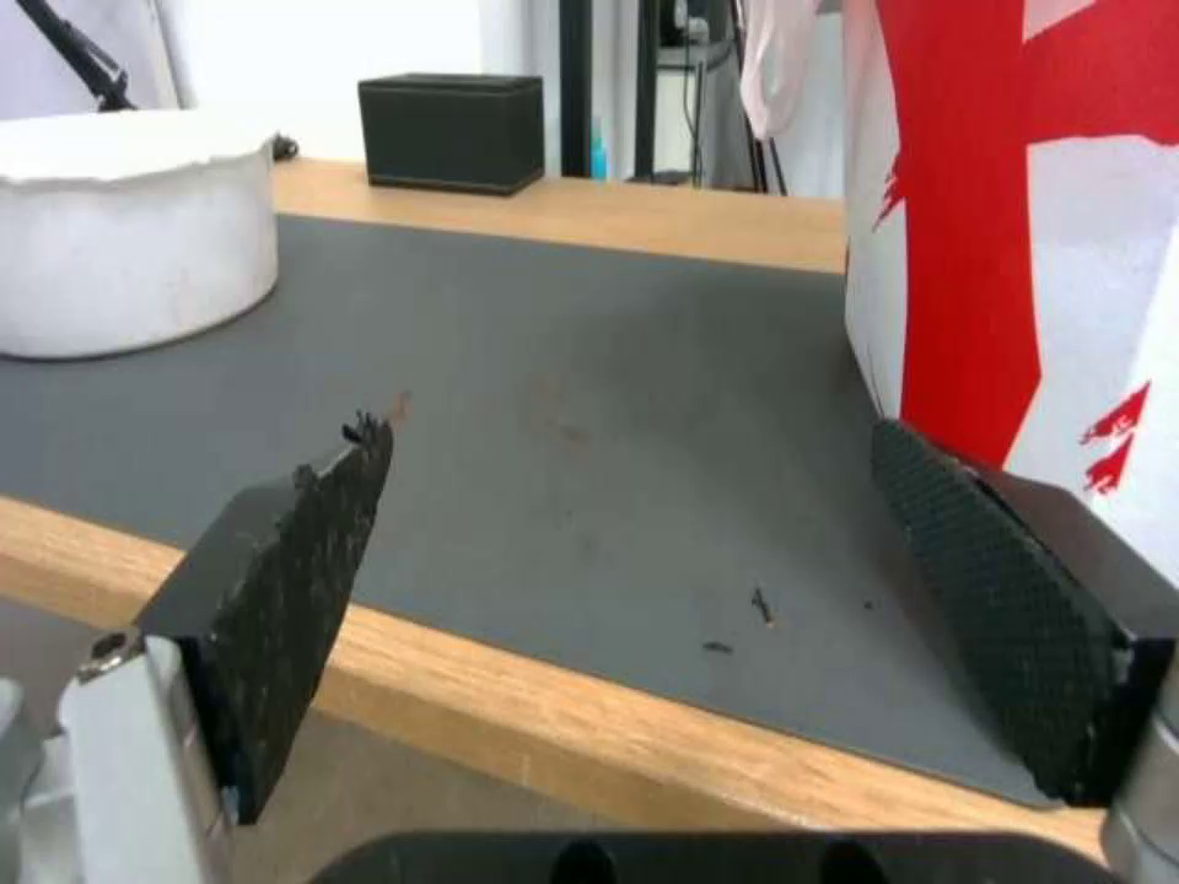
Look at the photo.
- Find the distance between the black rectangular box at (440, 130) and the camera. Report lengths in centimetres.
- That's 71.8 cm.
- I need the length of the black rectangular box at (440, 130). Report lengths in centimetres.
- It's about 22.5 cm long.
